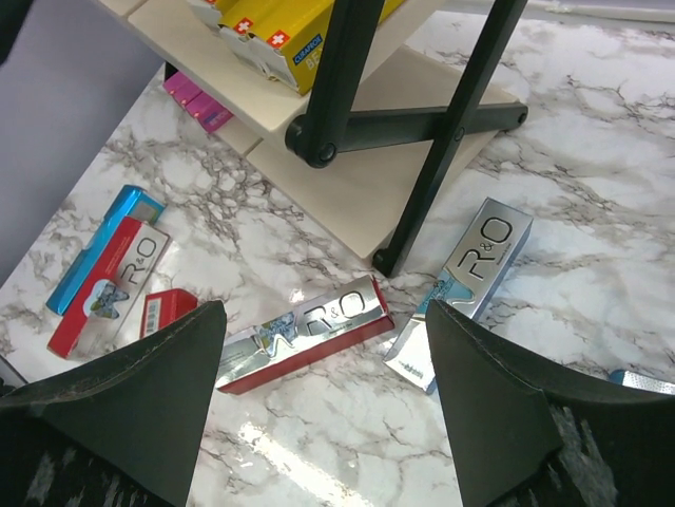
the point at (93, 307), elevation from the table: 4.6 centimetres
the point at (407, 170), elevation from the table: 2.7 centimetres
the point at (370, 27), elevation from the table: 27.4 centimetres
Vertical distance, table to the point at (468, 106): 13.5 centimetres
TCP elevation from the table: 27.3 centimetres
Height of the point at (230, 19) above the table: 26.6 centimetres
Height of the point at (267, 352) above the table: 4.1 centimetres
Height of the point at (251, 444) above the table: 0.0 centimetres
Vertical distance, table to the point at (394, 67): 2.8 centimetres
